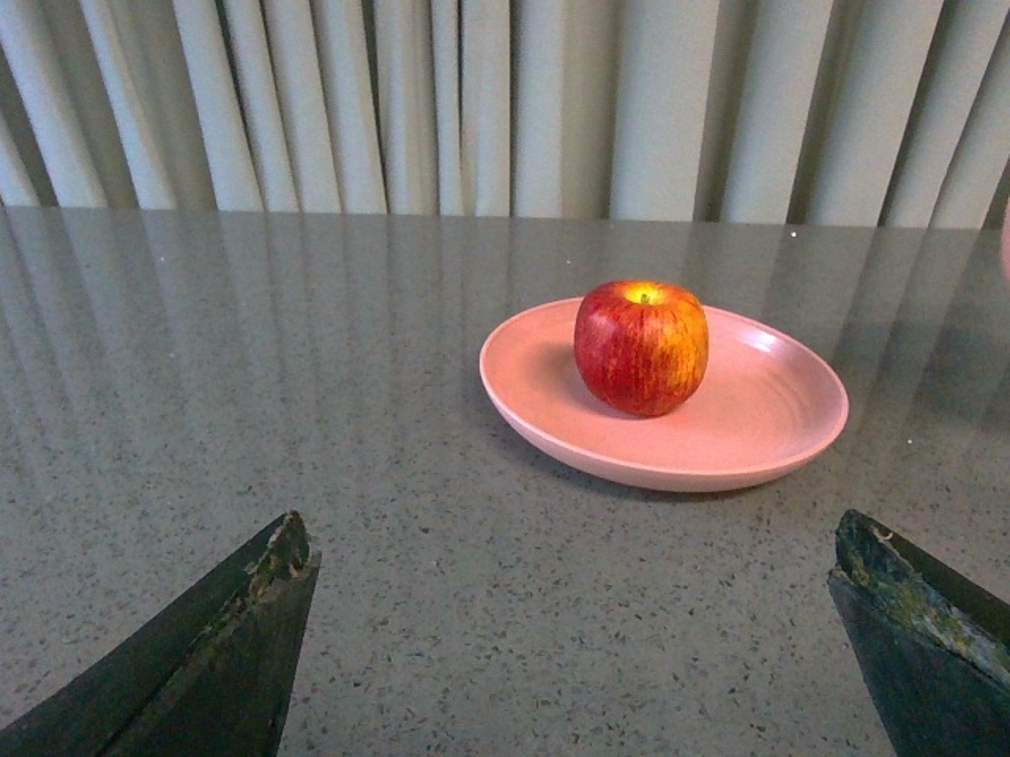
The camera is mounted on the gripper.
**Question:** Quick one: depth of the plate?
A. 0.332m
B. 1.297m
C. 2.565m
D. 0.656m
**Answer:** A.

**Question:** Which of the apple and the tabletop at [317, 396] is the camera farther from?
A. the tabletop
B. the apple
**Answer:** A.

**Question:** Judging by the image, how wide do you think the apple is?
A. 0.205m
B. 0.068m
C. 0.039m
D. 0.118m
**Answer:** B.

